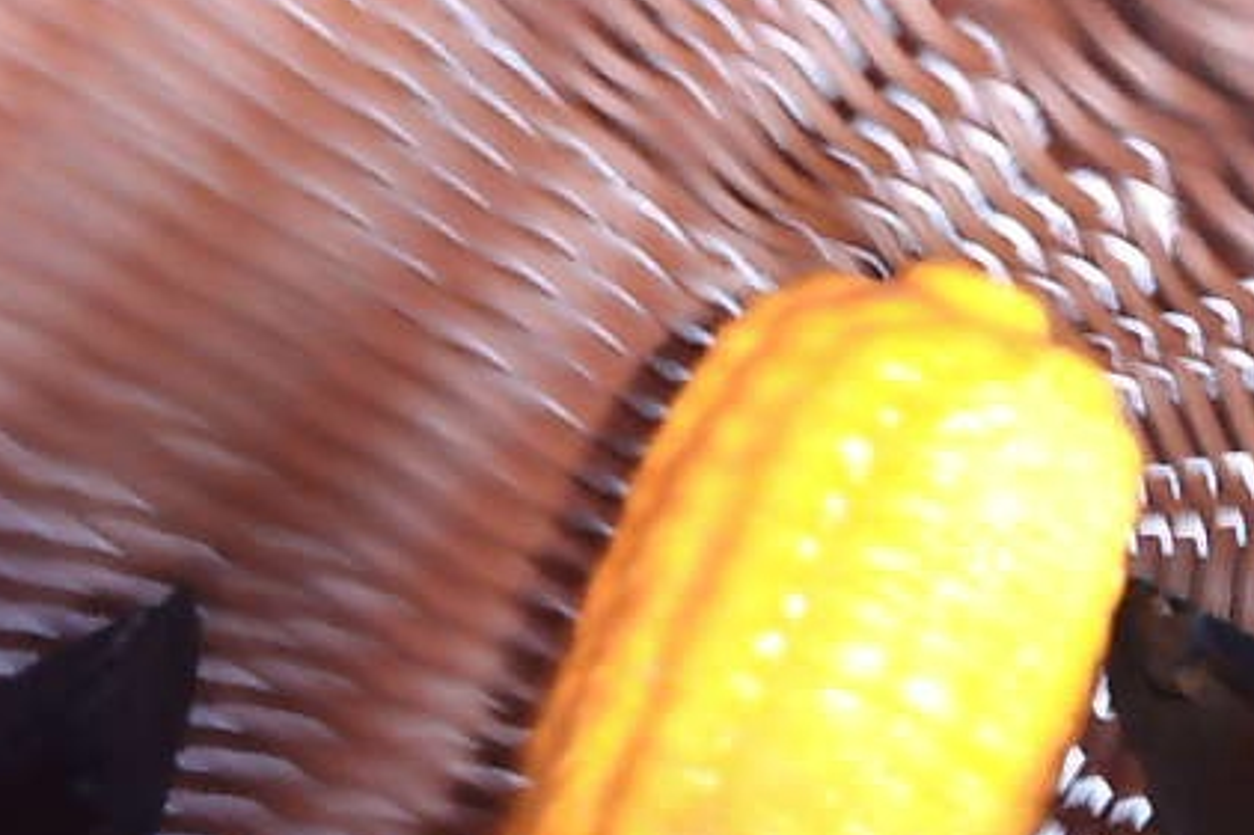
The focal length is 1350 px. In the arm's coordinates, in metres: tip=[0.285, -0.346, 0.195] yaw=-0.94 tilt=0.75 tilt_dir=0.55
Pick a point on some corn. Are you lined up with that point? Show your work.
Corn: at (830, 670)
Spot straight below the gripper: (657, 631)
Gap right in the image ≈ 0.008 m
Gap up in the image ≈ -0.011 m
Image right, in the arm's axes = (cos(yaw), sin(yaw)) = (cos(-0.94), sin(-0.94)) = (0.590, -0.808)
Image up, in the arm's axes = (-sin(yaw), cos(yaw)) = (0.808, 0.590)
Move = gap right * image right + gap up * image up = 0.008 * (0.590, -0.808) + (-0.011) * (0.808, 0.590) = (-0.004, -0.013) m
New position = tip + move = (0.285, -0.346) + (-0.004, -0.013) = (0.281, -0.359) m
Distance to move = sqrt((-0.004)^2 + (-0.013)^2) = 0.014 m
Lined up (within 0.02 m)? 0.014 < 0.02, so yes
